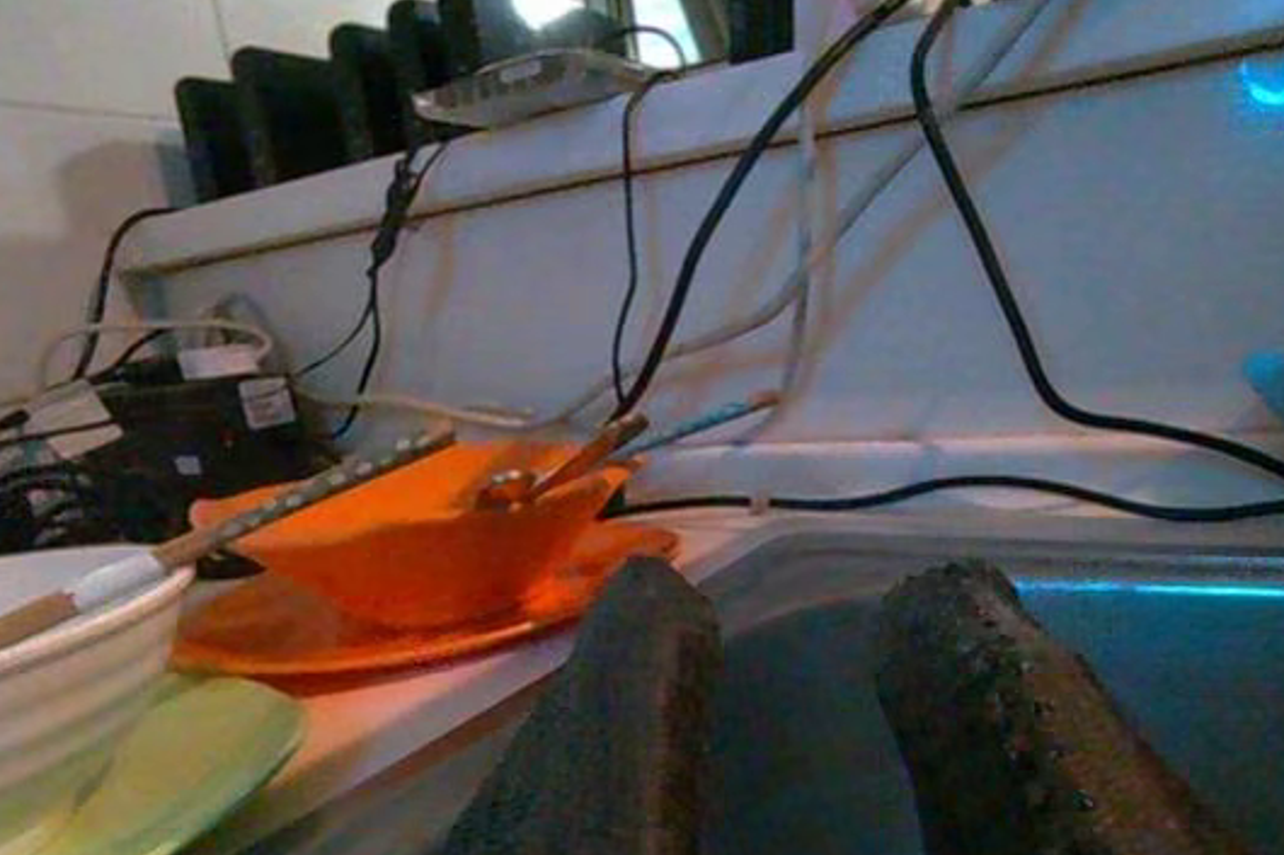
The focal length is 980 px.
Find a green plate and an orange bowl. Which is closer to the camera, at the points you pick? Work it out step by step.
Green plate: at (216, 737), depth ≈ 29.9 cm
Orange bowl: at (398, 551), depth ≈ 36.7 cm
Depths: 29.9 < 36.7
Closer: green plate
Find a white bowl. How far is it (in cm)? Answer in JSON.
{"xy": [42, 708], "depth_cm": 22.5}
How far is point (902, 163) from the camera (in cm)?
46.4
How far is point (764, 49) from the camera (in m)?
0.54
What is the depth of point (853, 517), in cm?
50.8
